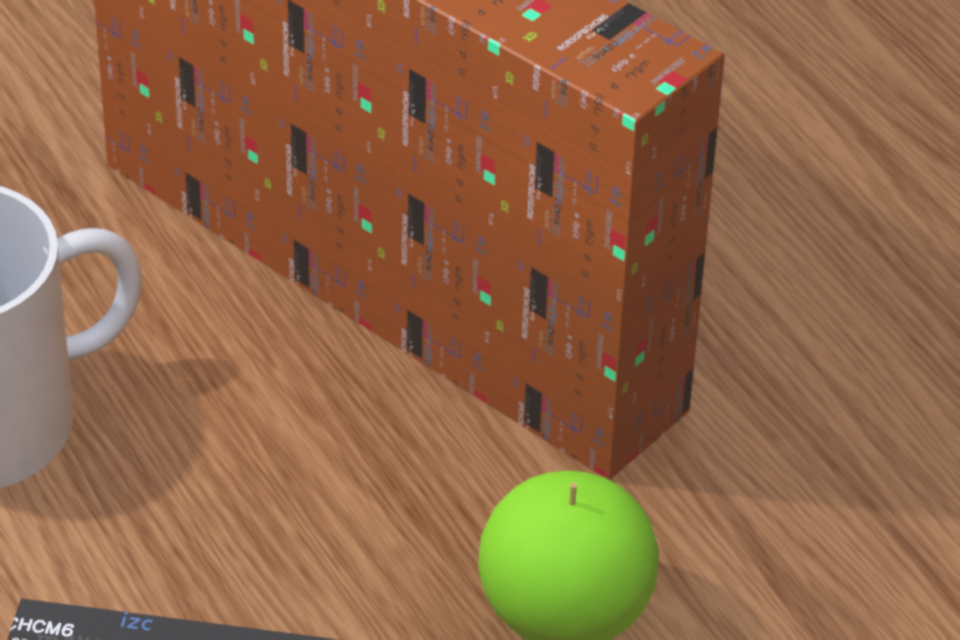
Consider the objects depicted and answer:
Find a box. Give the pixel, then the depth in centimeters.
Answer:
[449,183], 125.3 centimeters

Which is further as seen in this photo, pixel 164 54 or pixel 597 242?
pixel 164 54

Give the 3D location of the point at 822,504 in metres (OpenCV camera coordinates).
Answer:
(0.141, 0.076, 1.283)

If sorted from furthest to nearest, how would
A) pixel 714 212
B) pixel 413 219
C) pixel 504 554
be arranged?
pixel 714 212 → pixel 413 219 → pixel 504 554

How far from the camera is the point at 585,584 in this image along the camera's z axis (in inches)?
46.47

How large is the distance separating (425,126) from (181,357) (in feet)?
0.554

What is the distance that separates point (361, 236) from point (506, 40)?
0.159 meters

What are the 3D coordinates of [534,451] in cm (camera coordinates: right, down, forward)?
(2.3, 5.5, 130.1)

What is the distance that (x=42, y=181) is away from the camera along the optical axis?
1.416 meters

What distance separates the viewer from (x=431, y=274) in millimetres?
1296

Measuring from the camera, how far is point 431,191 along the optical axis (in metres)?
1.264

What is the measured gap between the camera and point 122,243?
1.277 meters

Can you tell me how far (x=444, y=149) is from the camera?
4.078ft

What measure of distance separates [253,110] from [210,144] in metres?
0.044

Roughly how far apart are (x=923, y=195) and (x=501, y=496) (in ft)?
0.892

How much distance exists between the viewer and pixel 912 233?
1404 millimetres

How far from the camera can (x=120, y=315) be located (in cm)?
130.2

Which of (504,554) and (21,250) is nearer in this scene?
(504,554)
